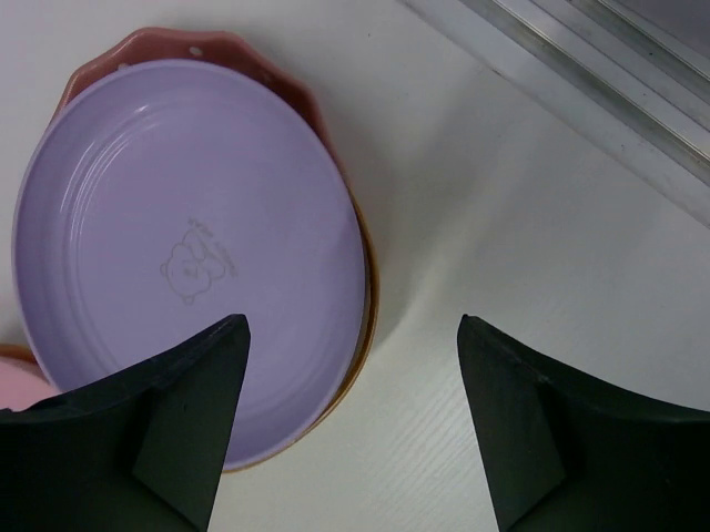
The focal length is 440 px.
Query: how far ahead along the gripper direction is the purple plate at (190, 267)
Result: Around 74 mm.
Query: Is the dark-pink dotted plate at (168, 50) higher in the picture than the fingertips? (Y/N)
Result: Y.
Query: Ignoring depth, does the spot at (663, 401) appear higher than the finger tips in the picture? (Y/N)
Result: N.
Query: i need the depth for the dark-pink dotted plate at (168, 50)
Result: Around 224 mm.
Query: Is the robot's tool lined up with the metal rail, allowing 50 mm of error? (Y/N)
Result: N.
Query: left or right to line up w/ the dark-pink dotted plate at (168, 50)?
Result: Left.
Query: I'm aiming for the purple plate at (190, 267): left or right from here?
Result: Left.
